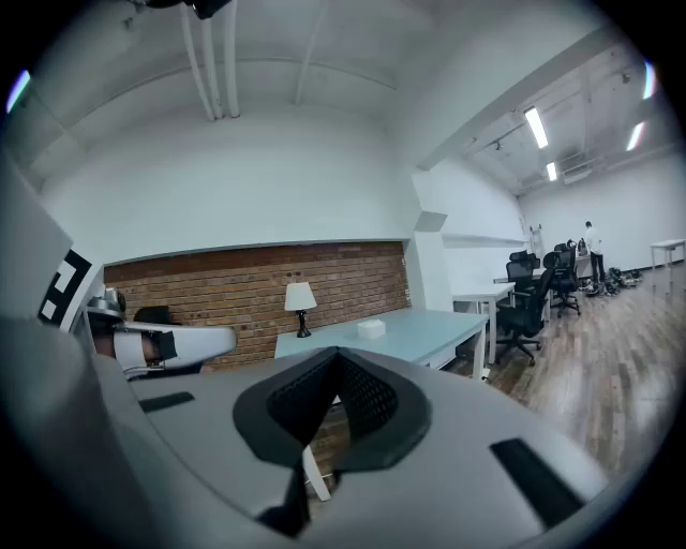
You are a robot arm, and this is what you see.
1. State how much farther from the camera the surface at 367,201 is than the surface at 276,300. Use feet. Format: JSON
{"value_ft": 0.7}
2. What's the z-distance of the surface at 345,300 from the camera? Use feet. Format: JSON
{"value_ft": 4.4}
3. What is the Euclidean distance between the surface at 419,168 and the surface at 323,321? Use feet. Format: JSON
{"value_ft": 5.6}
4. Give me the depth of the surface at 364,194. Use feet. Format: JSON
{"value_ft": 4.5}
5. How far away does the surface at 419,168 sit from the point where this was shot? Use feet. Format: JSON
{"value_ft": 4.5}
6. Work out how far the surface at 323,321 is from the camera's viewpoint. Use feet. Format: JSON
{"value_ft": 4.1}
